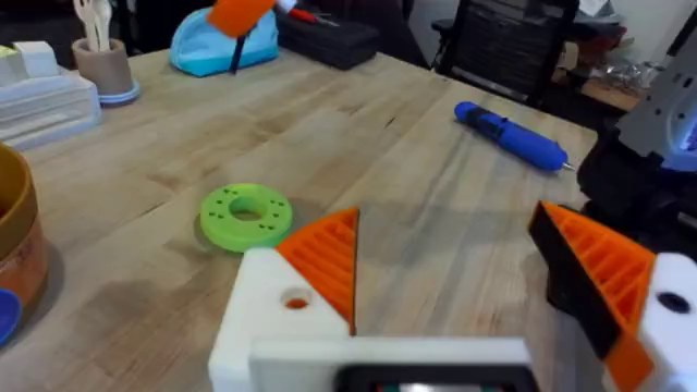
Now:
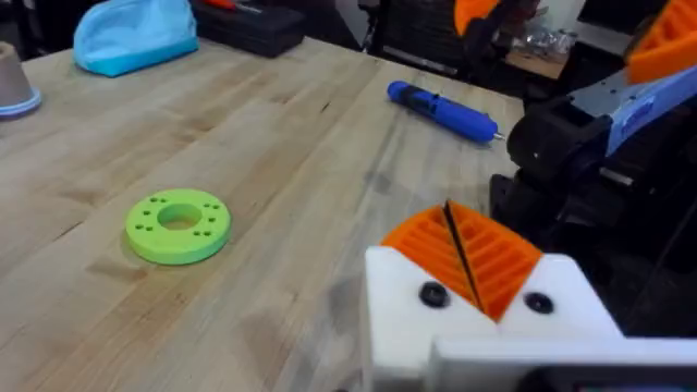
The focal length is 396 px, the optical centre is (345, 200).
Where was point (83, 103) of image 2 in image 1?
[173, 98]
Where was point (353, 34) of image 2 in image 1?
[423, 53]
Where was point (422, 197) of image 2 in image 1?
[480, 219]
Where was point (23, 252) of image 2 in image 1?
[112, 223]
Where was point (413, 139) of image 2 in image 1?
[476, 161]
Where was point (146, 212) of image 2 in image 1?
[219, 202]
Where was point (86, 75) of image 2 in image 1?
[177, 74]
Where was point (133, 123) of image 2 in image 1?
[214, 120]
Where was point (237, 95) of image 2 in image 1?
[309, 102]
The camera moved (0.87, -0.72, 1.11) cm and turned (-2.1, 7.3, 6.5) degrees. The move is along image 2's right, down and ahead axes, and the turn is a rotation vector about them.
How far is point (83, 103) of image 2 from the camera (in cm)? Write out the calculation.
In image 1: (173, 98)
Lens distortion: small
Corrected for the turn = (173, 98) rotated by (2.1, -7.3, -6.5) degrees = (95, 99)
Disparity in x = 95 - 83 = 12 px
Pixels from centre = 95 - 345 = -250 px
Depth = (focal length * move right - pixels from centre * move ahead) / disparity = (396 * 0.87 - (-250) * 1.11) / 12 = (344.52 - (-277.5)) / 12 = 622.02 / 12 = 51.8 cm
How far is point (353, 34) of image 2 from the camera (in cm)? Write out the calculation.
In image 1: (423, 53)
Lens distortion: small
Corrected for the turn = (423, 53) rotated by (2.1, -7.3, -6.5) degrees = (355, 33)
Disparity in x = 355 - 353 = 2 px, too small to triangulate
Depth by eye ~ 175.6 cm
